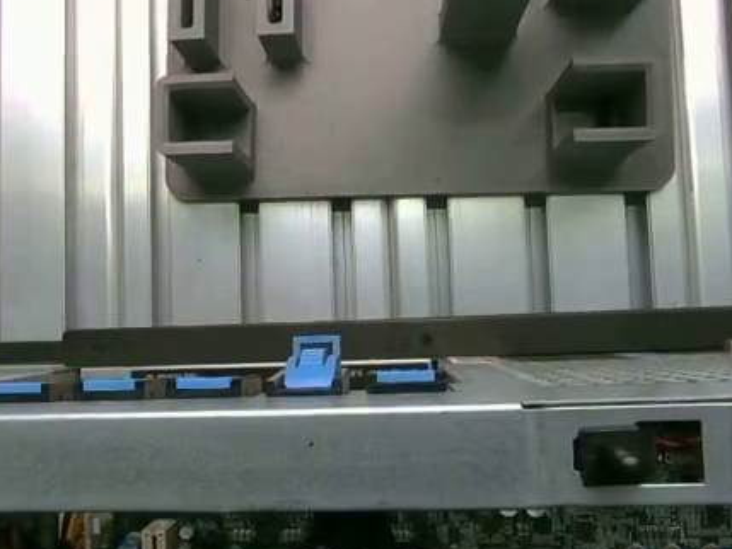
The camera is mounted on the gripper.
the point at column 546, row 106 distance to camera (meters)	0.285
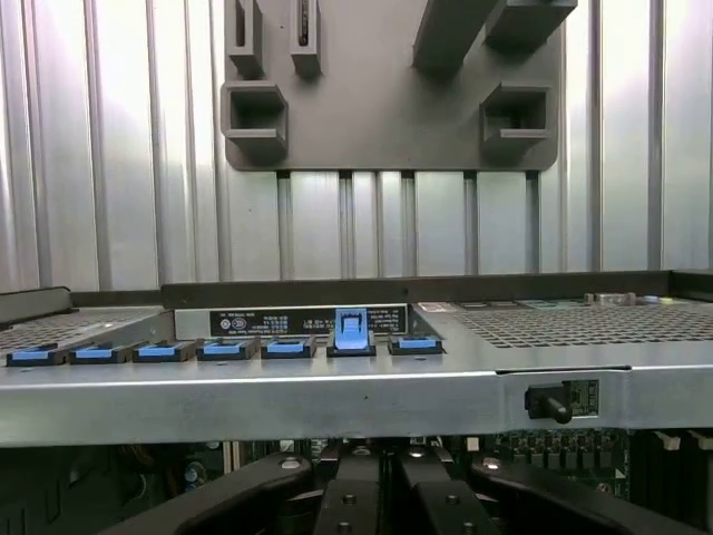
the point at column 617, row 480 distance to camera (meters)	0.272
